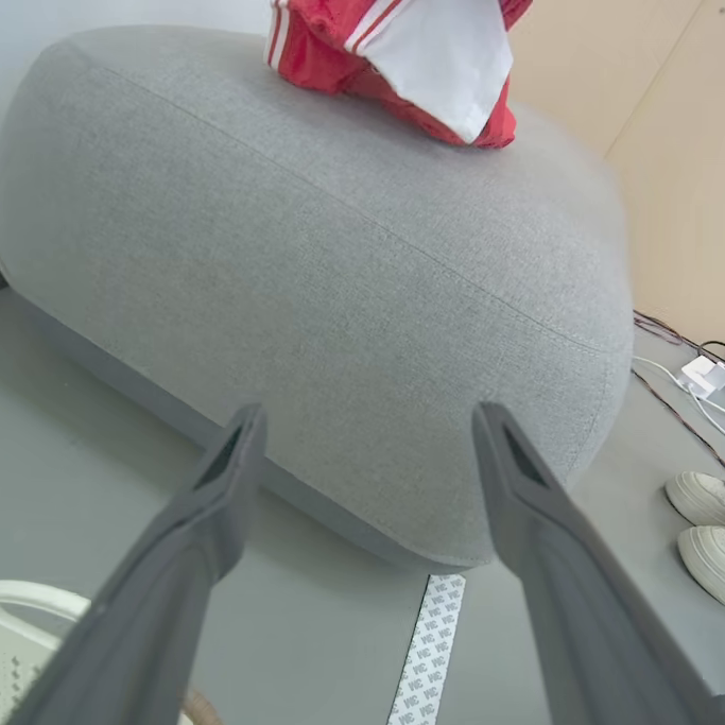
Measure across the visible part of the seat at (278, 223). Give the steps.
True span ≈ 53.8 cm
Endpoints: (31, 67), (608, 432)
Apparent span = sqrt((608 - 31)^2 + (432 - 67)^2) = 683 px
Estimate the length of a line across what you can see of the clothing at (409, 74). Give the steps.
True span ≈ 18.9 cm
Endpoints: (277, 74), (508, 74)
Apparent span = 508 - 277 = 231 px
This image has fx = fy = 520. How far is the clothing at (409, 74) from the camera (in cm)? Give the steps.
Depth = focal length * true span / apparent span = 520 * 18.9 / 231 = 42.5 cm
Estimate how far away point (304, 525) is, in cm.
53.2
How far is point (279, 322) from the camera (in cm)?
38.6
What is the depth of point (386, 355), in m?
0.37
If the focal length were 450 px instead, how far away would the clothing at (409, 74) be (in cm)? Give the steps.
Depth = focal length * true span / apparent span = 450 * 18.9 / 231 = 36.8 cm
